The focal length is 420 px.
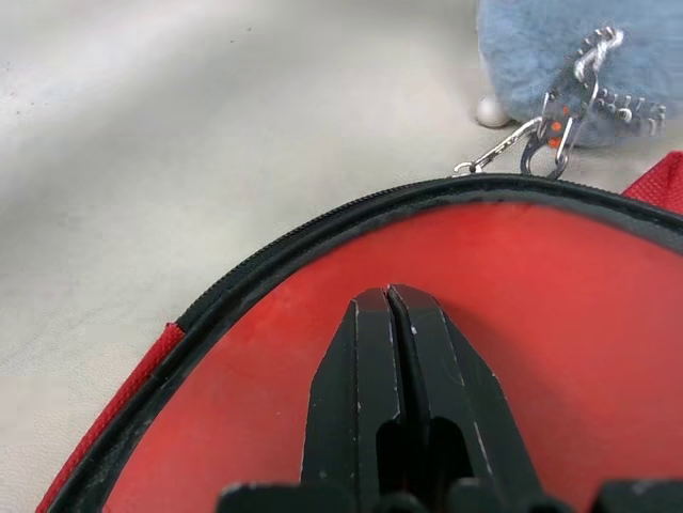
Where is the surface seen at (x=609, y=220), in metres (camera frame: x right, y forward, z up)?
(0.076, 0.115, 0.010)

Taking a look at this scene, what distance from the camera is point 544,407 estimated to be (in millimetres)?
90

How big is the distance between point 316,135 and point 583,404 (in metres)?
0.136

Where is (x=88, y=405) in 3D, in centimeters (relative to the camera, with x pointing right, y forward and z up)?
(-7.1, 12.0, -4.3)

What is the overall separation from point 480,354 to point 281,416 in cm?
4.8

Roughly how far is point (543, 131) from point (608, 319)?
0.065m

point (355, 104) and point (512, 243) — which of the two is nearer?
point (512, 243)

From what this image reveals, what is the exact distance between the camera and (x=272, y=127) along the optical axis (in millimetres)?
184

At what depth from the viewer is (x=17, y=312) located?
0.468 ft

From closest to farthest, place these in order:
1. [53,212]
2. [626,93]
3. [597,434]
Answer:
1. [597,434]
2. [626,93]
3. [53,212]

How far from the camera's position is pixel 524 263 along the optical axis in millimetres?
111

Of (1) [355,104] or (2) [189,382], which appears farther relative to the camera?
(1) [355,104]

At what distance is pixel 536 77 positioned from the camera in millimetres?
131

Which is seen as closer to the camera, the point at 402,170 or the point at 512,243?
the point at 512,243

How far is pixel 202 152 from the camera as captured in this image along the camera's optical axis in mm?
181

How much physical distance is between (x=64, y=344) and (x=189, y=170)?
81 millimetres

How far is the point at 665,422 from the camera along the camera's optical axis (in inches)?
3.39

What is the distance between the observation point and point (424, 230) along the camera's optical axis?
0.120 meters

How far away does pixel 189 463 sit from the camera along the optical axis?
90 millimetres

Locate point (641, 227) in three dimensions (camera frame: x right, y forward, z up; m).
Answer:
(0.083, 0.112, 0.008)

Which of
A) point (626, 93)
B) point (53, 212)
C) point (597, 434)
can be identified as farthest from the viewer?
point (53, 212)

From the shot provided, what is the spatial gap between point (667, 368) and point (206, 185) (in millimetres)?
156

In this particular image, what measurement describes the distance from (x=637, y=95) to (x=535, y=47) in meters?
0.033
